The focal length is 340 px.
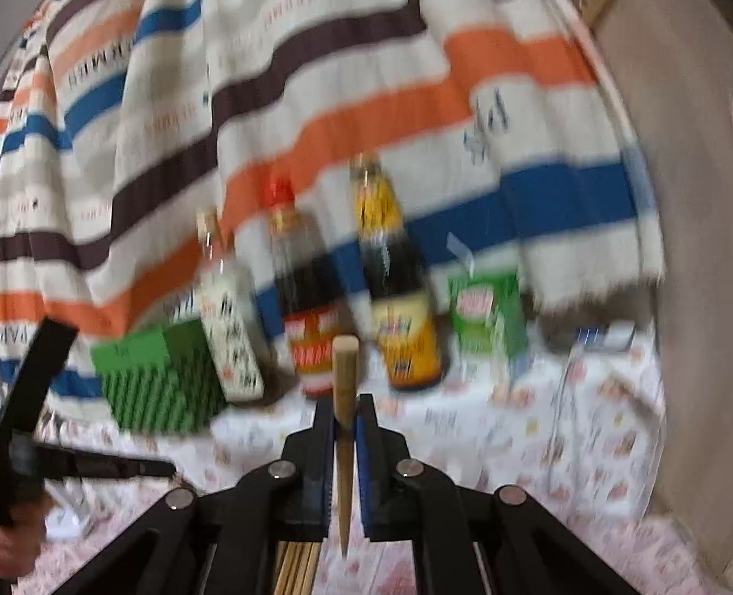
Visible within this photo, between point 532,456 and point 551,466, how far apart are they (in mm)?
31

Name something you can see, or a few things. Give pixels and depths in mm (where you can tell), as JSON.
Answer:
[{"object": "striped cloth", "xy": [346, 74], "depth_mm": 309}, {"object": "brown board", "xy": [716, 275]}, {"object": "single wooden chopstick", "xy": [344, 385]}]

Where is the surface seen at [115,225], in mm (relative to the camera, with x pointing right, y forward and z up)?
(-347, 365, 108)

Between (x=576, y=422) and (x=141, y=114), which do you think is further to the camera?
(x=141, y=114)

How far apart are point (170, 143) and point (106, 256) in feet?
0.677

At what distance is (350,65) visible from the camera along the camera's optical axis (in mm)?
306

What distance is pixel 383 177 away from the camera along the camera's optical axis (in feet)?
1.049

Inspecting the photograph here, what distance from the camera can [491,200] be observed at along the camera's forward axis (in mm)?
326

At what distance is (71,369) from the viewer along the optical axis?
40.7cm

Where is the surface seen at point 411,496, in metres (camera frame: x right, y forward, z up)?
(0.012, 0.071, -0.048)

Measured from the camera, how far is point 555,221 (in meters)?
0.227

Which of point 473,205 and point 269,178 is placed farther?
point 269,178

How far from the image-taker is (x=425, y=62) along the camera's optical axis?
30.9 centimetres

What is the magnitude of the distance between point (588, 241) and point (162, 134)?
0.518 meters

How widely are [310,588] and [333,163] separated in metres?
0.432

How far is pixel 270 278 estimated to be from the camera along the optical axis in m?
0.376

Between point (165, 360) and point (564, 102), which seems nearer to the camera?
point (564, 102)

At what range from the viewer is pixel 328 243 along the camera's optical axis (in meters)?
0.371
